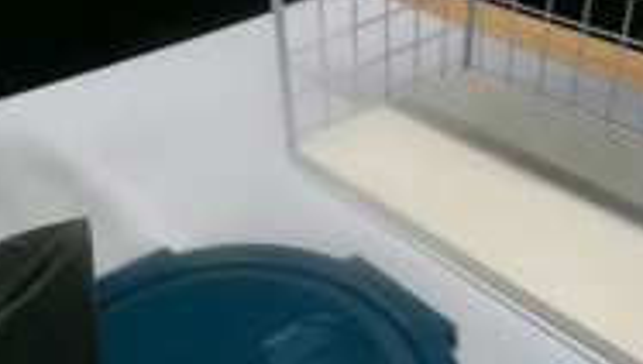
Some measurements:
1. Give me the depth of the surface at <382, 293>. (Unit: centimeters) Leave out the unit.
25.1
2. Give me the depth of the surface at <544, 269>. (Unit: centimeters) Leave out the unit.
34.1
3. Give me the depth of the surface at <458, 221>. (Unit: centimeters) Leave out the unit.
37.4
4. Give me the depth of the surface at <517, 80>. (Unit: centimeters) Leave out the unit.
50.5
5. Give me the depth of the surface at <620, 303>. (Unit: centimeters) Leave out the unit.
31.9
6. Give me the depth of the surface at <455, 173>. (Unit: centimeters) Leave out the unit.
41.1
